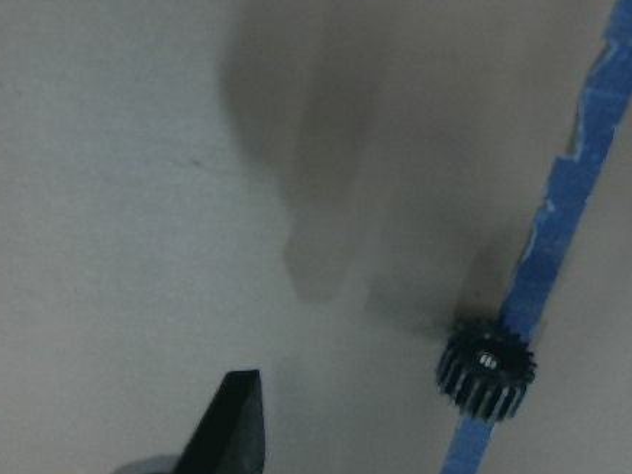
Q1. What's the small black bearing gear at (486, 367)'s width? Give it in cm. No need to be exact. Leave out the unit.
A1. 2

